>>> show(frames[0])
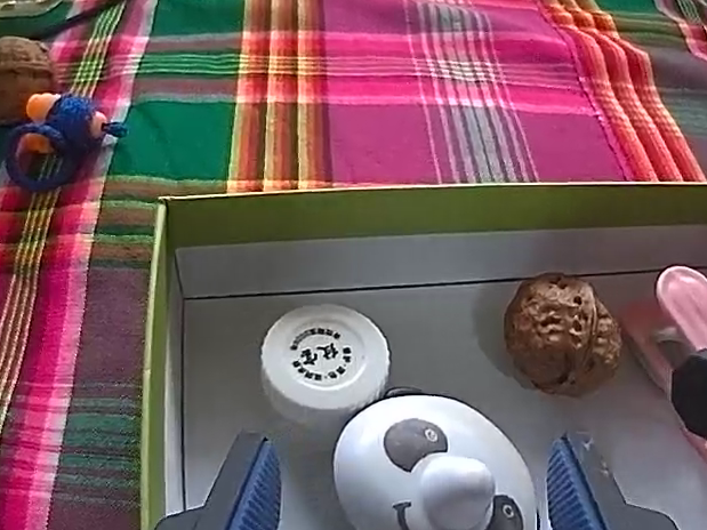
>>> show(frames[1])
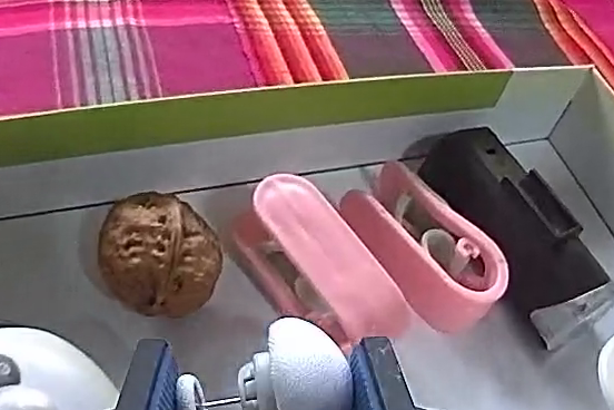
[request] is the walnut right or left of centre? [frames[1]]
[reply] left
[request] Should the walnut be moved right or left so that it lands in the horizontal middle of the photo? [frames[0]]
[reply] left
